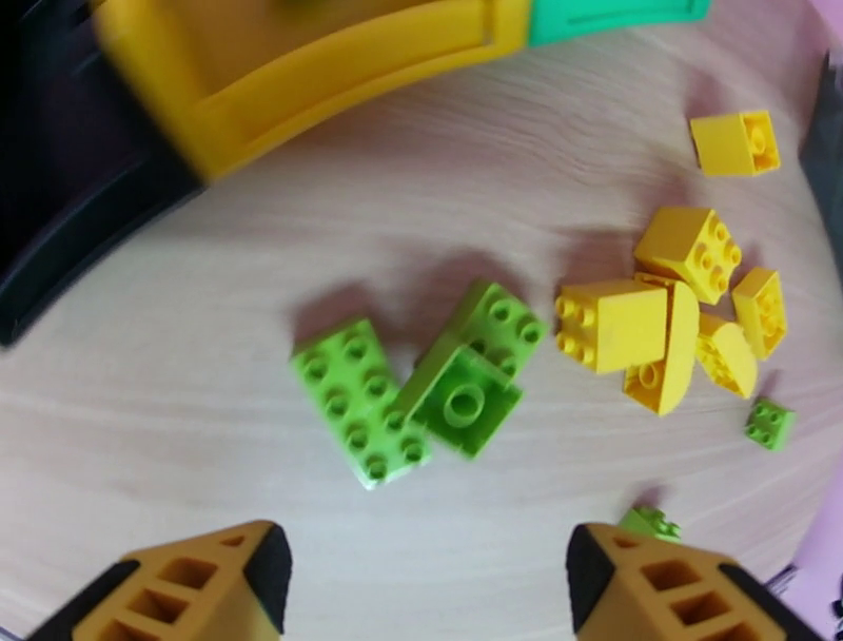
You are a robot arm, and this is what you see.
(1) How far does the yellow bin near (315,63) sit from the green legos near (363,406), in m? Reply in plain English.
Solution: In the real scene, the green legos near (363,406) and the yellow bin near (315,63) are separated by 0.12 meters, point to point.
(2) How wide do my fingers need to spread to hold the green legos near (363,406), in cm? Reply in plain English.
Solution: To fit around the green legos near (363,406), the fingers should spread 3 centimeters.
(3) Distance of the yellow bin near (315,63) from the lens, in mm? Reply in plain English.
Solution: From the lens, the yellow bin near (315,63) is about 109 millimeters away.
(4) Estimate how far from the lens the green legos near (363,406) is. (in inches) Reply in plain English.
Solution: The depth of the green legos near (363,406) is 6 inches.
